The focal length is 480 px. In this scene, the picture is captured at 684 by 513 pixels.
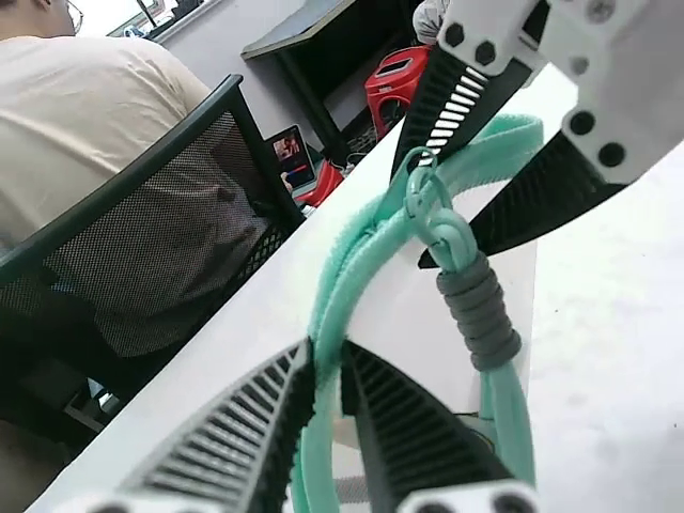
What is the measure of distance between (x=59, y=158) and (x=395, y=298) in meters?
0.64

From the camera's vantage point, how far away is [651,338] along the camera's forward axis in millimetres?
297

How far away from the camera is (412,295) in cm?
45.0

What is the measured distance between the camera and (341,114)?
2796 mm

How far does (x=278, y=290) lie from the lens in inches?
23.25

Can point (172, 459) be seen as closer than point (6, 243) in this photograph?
Yes

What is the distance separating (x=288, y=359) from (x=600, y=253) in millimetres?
321

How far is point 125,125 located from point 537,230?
857mm

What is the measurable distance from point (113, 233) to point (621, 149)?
0.76 m

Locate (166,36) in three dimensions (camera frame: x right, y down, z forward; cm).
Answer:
(-80.4, -99.4, 219.5)

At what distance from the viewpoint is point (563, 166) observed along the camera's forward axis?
6.02 inches

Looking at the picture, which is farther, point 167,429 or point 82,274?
point 82,274

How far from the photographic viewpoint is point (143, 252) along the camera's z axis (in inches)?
31.58

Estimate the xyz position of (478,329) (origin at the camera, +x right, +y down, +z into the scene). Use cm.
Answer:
(4.7, 2.6, 16.9)

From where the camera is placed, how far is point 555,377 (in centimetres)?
31.4

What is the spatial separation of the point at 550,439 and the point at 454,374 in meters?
0.09

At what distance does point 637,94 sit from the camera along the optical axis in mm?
129

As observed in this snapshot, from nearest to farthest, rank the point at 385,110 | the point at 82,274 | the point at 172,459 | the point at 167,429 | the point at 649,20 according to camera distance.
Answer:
the point at 172,459 → the point at 649,20 → the point at 167,429 → the point at 82,274 → the point at 385,110

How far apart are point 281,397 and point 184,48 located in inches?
96.97

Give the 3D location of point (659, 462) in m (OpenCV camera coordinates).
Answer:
(0.162, 0.106, 0.247)

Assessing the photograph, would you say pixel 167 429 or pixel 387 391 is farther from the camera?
pixel 167 429

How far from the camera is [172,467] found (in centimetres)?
8.5

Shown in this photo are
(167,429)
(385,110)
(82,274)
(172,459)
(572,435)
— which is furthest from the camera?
(385,110)
